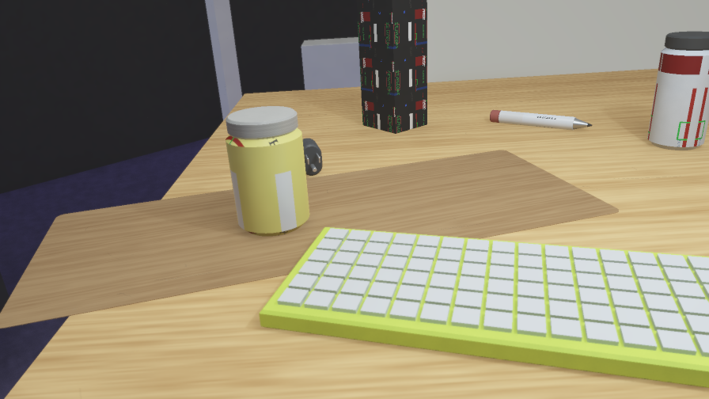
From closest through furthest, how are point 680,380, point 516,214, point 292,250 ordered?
point 680,380, point 292,250, point 516,214

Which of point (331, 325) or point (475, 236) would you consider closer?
point (331, 325)

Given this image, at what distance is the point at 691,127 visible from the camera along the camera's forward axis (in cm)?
62.0

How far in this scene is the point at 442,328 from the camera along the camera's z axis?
32.2cm

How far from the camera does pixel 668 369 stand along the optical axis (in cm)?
28.5

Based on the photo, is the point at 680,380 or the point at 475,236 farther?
the point at 475,236

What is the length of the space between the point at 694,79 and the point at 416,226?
37.9cm

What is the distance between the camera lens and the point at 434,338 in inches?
12.58

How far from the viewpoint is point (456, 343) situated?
0.316m

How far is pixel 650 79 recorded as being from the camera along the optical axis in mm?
1022

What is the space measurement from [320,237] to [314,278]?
0.069m

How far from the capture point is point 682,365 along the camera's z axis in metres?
0.283

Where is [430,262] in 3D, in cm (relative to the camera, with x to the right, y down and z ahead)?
(5.6, 4.6, 39.0)

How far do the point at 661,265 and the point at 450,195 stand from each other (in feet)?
0.703

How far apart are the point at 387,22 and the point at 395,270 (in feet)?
1.457

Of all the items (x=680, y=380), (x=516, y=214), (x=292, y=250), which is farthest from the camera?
(x=516, y=214)

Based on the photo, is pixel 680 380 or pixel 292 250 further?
pixel 292 250

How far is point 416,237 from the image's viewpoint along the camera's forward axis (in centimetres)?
43.5

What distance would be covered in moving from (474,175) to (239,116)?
10.75 inches

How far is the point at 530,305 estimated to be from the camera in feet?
1.096

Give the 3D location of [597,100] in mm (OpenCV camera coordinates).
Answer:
(403, -163, 888)

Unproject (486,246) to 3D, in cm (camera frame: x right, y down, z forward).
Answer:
(10.0, 3.6, 40.8)

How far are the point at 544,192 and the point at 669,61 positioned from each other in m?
0.236
